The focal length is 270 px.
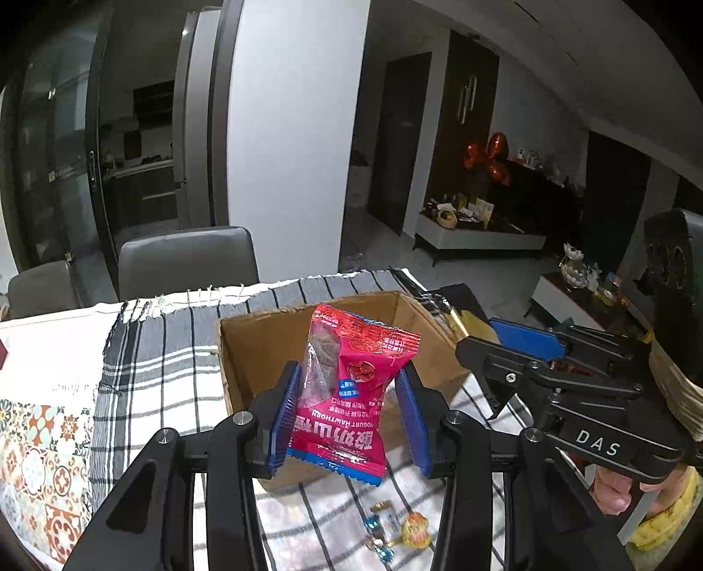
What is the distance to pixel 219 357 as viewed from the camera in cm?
22.0

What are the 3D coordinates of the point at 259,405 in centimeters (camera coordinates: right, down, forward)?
(-3.1, 3.7, 8.6)

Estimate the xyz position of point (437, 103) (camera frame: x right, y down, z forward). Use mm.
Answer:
(807, -1765, 1876)

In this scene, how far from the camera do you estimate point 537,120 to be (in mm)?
2118

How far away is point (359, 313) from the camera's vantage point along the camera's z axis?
337 millimetres

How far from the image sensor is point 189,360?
1.271 feet

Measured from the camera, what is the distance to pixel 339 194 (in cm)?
132.2

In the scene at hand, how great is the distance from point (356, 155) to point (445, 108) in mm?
1550

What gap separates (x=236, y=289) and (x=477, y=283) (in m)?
2.189

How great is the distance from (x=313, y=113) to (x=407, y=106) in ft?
6.321

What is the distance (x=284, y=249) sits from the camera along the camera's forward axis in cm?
139.7

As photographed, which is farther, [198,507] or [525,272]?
[525,272]

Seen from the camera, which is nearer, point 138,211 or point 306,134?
point 306,134

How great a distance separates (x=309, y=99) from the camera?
0.968 meters

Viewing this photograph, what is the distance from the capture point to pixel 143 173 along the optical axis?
84.76 inches

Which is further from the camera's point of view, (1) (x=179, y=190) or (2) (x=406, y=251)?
(2) (x=406, y=251)

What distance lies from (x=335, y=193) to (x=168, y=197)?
93.17 inches
